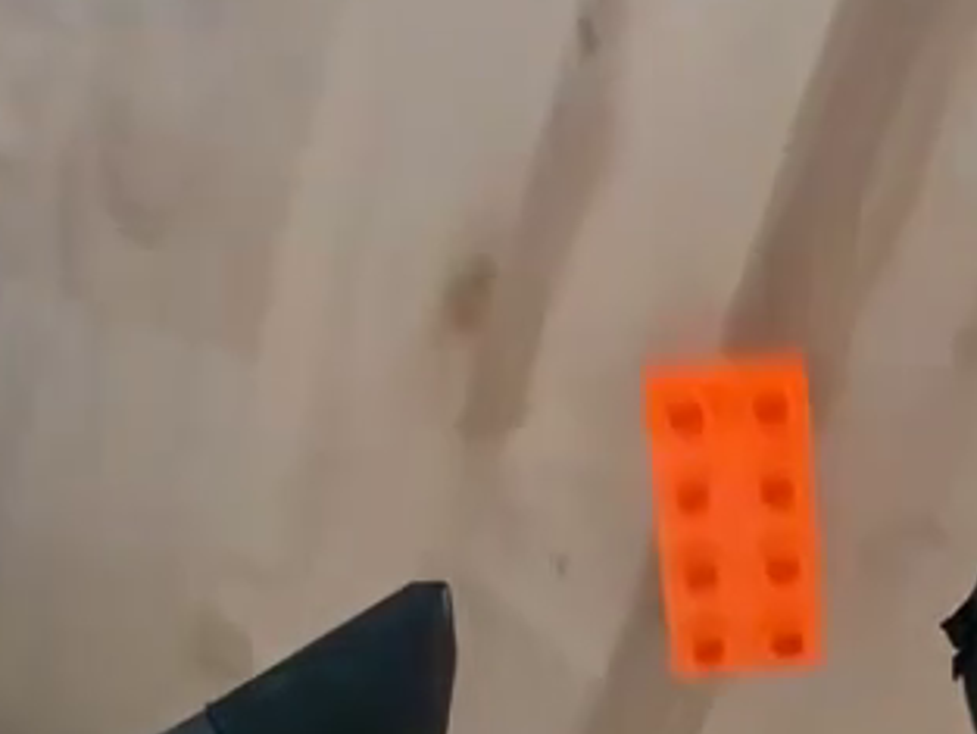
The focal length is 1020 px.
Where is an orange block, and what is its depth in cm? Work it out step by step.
Pixel: (731, 404)
Endpoints: (723, 359), (748, 671)
Size in pixels = sqrt((748 - 723)**2 + (671 - 359)**2) = 313 px
Actual size ~ 6.7 cm
Depth = focal length * actual size / size in pixels = 1020 * 6.7 / 313 = 21.8 cm
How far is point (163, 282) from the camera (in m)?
0.217
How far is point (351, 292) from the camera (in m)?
0.218
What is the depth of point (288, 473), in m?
0.229
